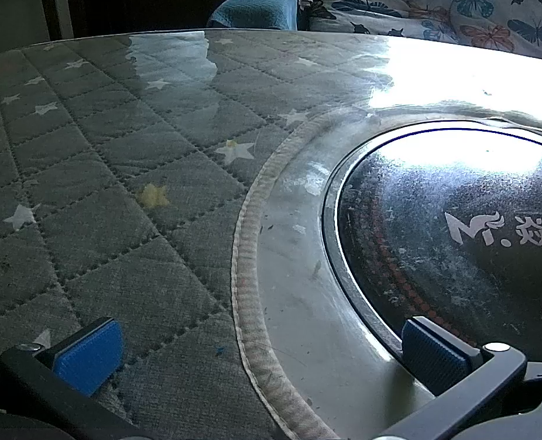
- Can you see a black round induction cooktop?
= Yes
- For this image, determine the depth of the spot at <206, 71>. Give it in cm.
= 38.7
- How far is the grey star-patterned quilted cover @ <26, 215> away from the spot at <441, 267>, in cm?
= 22.6
